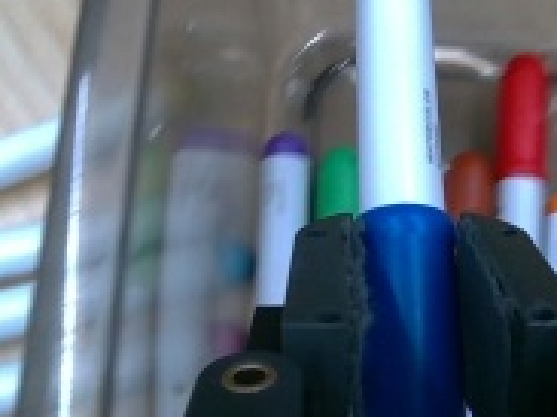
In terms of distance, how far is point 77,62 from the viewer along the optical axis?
0.300ft

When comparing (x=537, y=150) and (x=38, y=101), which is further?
(x=38, y=101)

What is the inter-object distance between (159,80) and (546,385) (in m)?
0.07

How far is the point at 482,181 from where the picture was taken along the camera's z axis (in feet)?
0.66

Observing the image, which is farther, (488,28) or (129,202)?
(488,28)

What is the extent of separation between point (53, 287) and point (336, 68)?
0.17 metres

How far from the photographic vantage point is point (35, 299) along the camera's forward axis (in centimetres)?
8.2

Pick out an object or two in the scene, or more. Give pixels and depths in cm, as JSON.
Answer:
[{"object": "blue marker", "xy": [400, 235], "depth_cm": 9.6}]

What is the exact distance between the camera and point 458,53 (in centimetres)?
23.5

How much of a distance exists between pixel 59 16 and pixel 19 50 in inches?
0.71

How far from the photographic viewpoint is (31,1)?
0.24 meters

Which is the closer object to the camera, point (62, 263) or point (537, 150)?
point (62, 263)

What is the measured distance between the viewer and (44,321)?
81 mm

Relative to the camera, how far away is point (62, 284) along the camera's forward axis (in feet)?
0.27

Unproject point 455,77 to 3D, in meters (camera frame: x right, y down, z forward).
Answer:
(0.063, -0.047, 0.232)

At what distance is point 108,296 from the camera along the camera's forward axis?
8.2 centimetres

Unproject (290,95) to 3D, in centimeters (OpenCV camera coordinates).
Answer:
(0.5, -3.9, 23.0)
